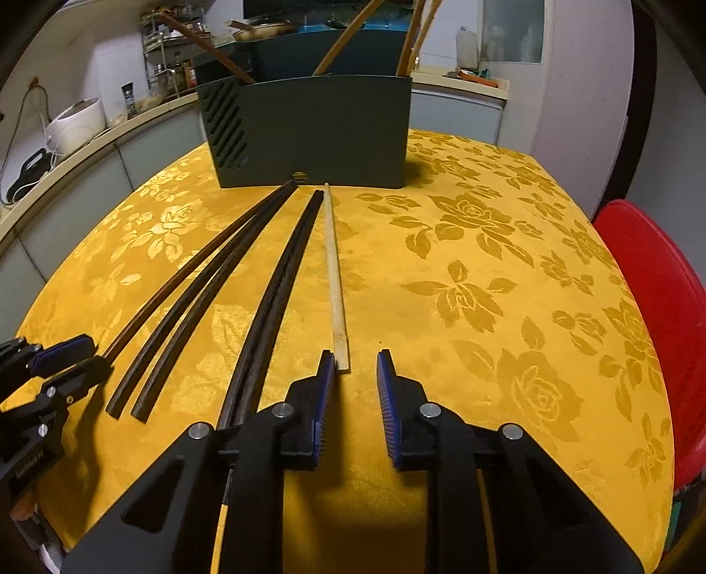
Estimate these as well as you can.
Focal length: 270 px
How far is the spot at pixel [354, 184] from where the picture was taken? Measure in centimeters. Around 25.5 centimeters
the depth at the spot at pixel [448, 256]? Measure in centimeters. Around 18.4 centimeters
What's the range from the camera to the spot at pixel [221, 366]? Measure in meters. Around 0.128 meters
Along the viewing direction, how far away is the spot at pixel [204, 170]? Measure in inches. Around 12.5 inches
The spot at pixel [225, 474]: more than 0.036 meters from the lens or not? Yep
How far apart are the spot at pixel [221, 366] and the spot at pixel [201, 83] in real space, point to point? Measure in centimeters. Around 26.6 centimeters
